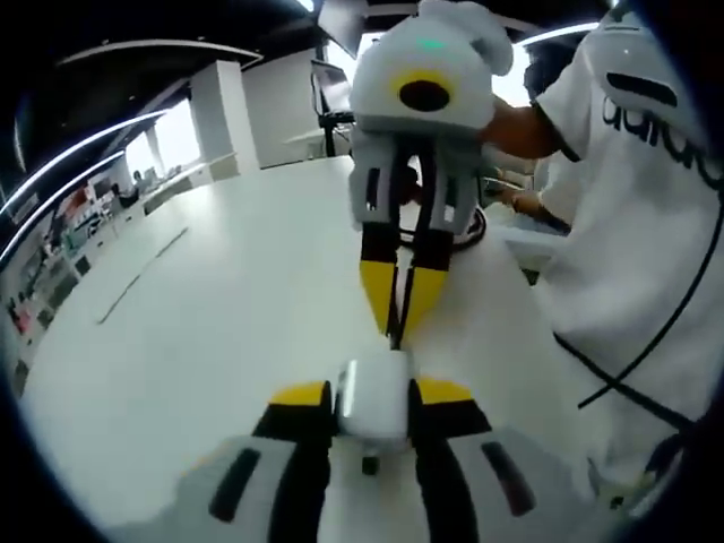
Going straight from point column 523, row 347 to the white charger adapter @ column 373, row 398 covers 4.7 inches.
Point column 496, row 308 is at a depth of 6.8 inches.
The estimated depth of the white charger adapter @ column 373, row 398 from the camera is 3.6 inches.
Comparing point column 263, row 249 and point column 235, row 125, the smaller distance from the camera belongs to point column 263, row 249.
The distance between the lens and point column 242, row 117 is 135.3 inches.
